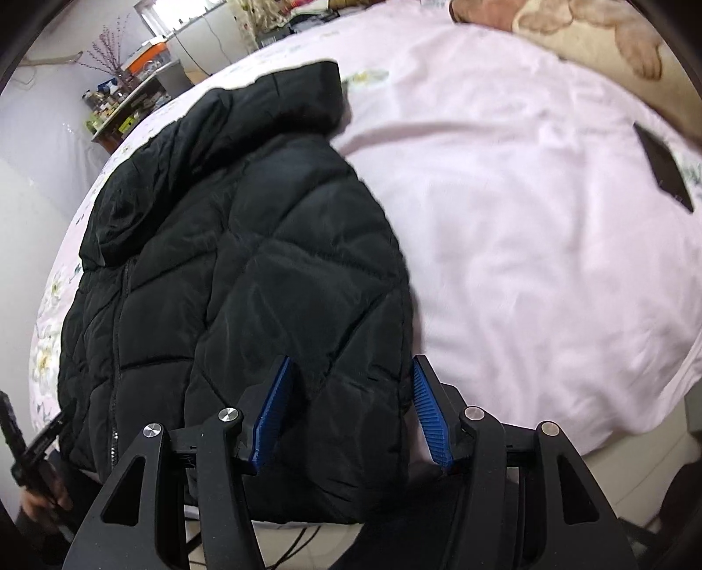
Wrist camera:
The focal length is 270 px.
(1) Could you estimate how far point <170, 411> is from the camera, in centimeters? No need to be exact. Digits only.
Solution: 13
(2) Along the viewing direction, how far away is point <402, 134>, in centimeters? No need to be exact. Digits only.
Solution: 19
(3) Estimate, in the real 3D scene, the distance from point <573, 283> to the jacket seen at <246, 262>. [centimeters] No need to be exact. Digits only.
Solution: 19
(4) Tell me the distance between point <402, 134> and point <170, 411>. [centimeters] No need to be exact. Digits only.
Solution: 26
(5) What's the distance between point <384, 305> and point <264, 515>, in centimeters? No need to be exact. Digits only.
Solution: 12
